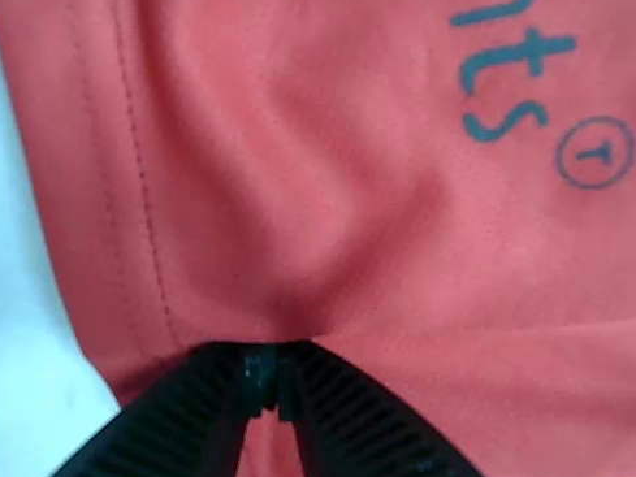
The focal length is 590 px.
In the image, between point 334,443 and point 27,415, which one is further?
point 27,415

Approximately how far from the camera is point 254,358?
0.389ft

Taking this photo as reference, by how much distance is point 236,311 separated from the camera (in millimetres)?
121

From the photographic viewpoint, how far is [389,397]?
0.10m

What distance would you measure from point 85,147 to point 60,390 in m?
0.06

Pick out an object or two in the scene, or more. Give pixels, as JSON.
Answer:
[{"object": "cloth", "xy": [539, 85]}]

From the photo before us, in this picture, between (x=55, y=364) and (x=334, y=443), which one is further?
(x=55, y=364)

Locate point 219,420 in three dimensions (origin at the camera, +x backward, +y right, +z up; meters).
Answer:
(-0.099, -0.017, -0.031)

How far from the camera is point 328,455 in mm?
92

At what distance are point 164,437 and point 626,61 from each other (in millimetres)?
108

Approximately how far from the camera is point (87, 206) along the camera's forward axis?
0.352 feet

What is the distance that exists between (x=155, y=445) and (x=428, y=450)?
1.69 inches

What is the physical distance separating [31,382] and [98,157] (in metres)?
0.05

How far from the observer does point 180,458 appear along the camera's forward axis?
90 millimetres

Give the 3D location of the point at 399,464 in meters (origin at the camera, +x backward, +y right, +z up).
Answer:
(-0.089, 0.012, -0.034)

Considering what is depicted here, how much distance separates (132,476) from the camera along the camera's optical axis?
0.09 m

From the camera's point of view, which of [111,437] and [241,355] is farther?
[241,355]

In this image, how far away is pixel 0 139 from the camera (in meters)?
0.10
